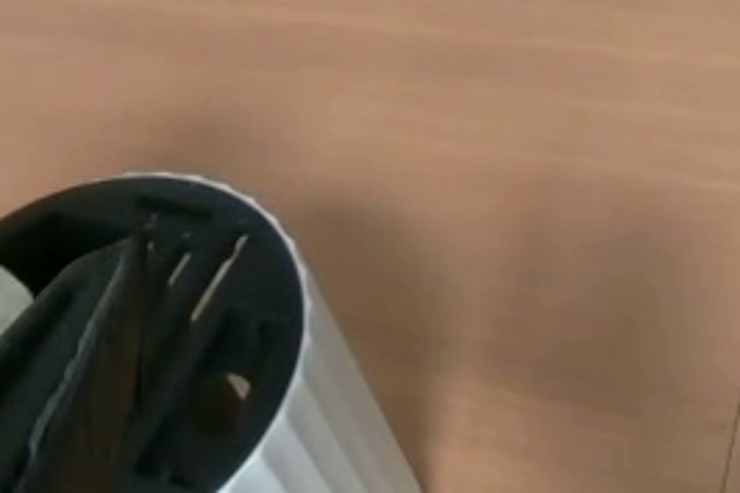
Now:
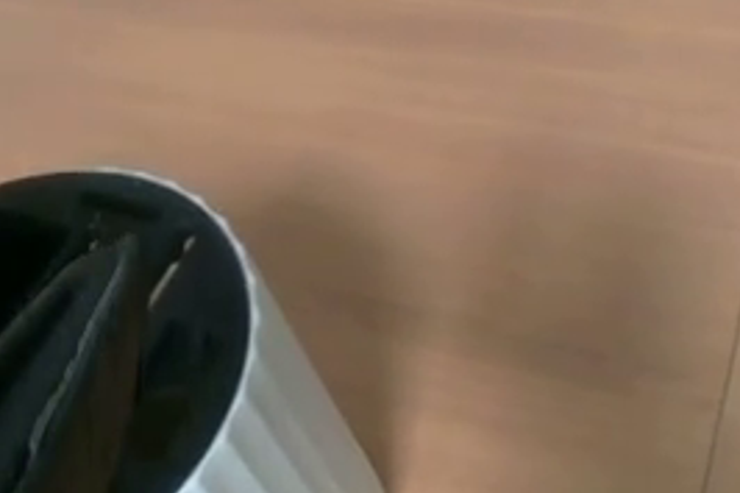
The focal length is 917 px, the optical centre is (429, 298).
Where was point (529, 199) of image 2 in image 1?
[543, 226]
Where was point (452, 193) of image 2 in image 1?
[466, 221]
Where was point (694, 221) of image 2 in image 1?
[704, 245]
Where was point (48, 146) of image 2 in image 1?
[73, 180]
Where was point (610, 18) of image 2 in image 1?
[619, 46]
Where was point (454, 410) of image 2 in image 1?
[472, 435]
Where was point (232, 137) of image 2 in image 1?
[251, 169]
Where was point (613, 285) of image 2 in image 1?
[626, 310]
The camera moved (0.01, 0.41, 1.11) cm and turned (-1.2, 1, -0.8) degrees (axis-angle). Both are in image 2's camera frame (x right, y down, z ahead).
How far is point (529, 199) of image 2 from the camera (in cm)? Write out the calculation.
In image 1: (543, 226)
Lens distortion: small
Without the rotation = (543, 226) rotated by (1.2, -1, 0.8) degrees = (528, 208)
Parallax in y = 208 - 199 = 9 px, too small to triangulate
Depth by eye ≈ 52.1 cm
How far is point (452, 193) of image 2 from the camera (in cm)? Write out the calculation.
In image 1: (466, 221)
Lens distortion: small
Without the rotation = (466, 221) rotated by (1.2, -1, 0.8) degrees = (451, 202)
Parallax in y = 202 - 193 = 9 px, too small to triangulate
Depth by eye ≈ 53.4 cm
